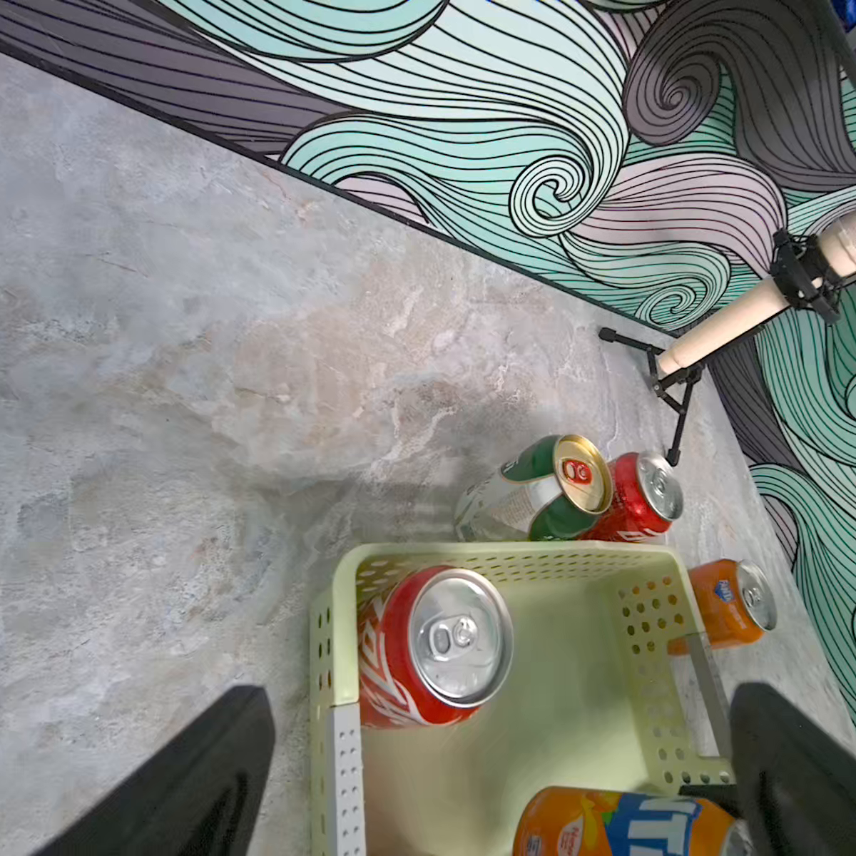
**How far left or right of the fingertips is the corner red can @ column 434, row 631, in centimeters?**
left by 2.8 centimeters

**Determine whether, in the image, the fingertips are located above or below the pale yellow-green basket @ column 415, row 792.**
above

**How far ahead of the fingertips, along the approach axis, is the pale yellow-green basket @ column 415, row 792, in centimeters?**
10.0 centimeters

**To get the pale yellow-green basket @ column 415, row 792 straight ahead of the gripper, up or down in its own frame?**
down

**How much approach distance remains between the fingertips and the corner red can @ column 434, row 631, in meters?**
0.086 meters

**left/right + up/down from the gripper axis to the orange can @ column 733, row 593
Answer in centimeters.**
right by 18.6 centimeters, down by 18.7 centimeters

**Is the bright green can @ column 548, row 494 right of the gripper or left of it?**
right

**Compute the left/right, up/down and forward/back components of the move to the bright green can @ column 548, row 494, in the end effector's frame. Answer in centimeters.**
right by 3.1 centimeters, down by 8.1 centimeters, forward by 19.4 centimeters

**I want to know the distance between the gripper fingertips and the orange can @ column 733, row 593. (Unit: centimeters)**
34.6 centimeters

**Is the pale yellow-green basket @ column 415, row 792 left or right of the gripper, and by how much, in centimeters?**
left by 4.9 centimeters

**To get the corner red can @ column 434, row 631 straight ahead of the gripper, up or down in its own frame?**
down

